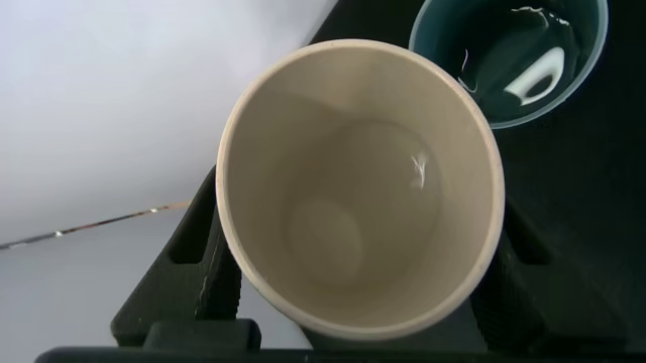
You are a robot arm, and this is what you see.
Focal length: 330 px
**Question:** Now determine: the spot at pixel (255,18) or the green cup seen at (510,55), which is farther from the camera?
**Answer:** the spot at pixel (255,18)

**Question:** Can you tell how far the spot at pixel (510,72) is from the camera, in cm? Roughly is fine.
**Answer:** about 22 cm

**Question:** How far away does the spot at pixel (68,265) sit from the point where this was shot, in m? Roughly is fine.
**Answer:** about 0.30 m

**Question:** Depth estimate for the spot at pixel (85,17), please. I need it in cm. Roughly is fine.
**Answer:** about 20 cm

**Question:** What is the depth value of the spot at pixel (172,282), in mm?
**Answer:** about 72 mm

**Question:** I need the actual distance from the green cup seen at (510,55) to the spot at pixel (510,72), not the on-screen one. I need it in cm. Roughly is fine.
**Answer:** about 1 cm

